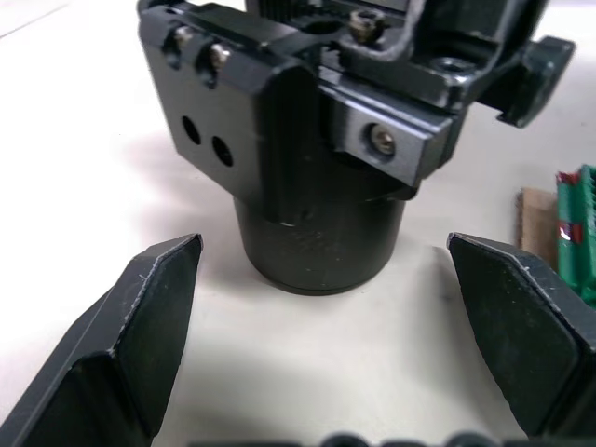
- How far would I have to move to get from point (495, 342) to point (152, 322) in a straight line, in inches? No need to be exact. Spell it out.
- three inches
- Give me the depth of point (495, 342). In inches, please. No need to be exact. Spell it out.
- three inches
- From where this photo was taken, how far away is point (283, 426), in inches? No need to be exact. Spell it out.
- three inches
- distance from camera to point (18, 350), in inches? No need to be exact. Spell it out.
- four inches
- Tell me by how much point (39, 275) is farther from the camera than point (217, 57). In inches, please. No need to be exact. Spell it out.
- two inches
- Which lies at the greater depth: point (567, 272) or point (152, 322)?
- point (567, 272)
